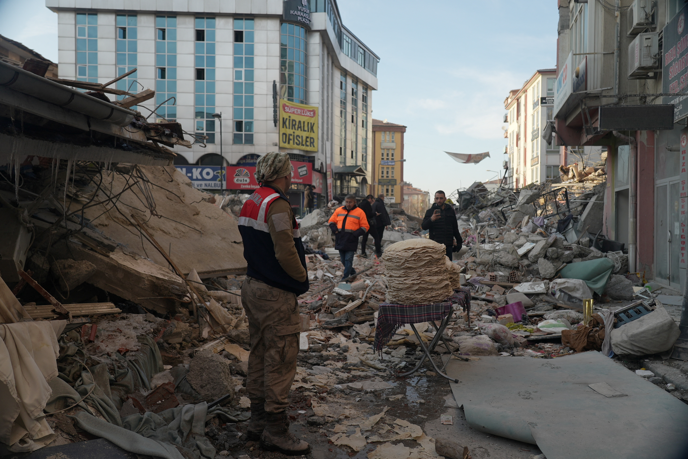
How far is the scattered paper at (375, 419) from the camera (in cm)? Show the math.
Endpoints: (360, 427), (389, 407)
Physical span ≈ 28.8 cm
Apparent span = √((389 - 360)² + (427 - 407)²) = 35 px
Focal length ≈ 490 px
Distance from the camera = focal length × physical span / apparent span = 490 × 28.8 / 35 = 403.2 cm
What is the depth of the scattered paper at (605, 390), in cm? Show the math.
Endpoints: (588, 384), (626, 395)
Physical span ≈ 34.1 cm
Apparent span = √((626 - 588)² + (395 - 384)²) = 40 px
Distance from the camera = focal length × physical span / apparent span = 490 × 34.1 / 40 = 417.7 cm
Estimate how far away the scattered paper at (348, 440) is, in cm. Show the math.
Endpoints: (334, 444), (364, 436)
Physical span ≈ 23.1 cm
Apparent span = √((364 - 334)² + (444 - 436)²) = 31 px
Distance from the camera = focal length × physical span / apparent span = 490 × 23.1 / 31 = 365.1 cm
